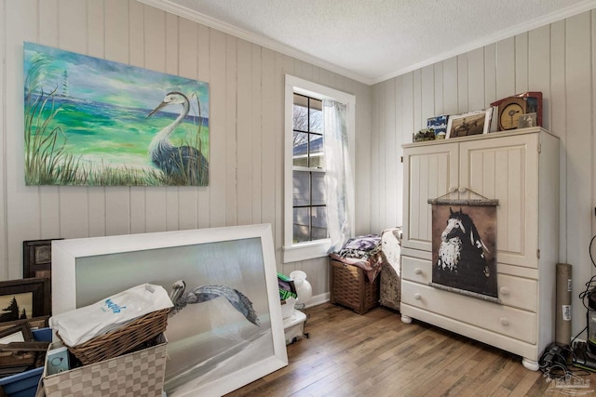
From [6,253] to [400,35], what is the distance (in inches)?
128

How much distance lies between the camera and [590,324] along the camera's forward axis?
2.10 meters

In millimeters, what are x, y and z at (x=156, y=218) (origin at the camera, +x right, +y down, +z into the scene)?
(-1036, 144, 2186)

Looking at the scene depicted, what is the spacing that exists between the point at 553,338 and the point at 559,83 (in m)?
1.99

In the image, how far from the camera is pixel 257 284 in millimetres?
2154

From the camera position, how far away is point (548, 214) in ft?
7.08

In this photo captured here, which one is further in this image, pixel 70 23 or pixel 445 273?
pixel 445 273

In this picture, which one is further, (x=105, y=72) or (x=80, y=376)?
(x=105, y=72)

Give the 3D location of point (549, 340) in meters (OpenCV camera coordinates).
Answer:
(1.88, 1.06, 2.22)

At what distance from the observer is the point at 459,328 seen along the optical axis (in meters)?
2.39

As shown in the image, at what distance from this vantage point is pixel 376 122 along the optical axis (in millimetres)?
3686

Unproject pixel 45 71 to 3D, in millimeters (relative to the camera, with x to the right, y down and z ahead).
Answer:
(-1494, -754, 1760)

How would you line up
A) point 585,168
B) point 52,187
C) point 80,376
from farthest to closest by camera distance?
point 585,168 → point 52,187 → point 80,376

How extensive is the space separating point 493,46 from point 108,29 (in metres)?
3.09

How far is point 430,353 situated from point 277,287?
1255mm

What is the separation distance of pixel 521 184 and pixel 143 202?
2.66 m

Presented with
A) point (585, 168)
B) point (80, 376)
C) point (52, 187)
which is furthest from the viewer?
point (585, 168)

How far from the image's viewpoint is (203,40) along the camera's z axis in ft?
7.78

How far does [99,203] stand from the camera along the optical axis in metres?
1.97

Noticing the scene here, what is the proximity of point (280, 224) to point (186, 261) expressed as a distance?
3.62 feet

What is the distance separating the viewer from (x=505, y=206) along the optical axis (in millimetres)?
2146

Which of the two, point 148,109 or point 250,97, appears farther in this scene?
point 250,97

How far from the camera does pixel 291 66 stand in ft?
9.59
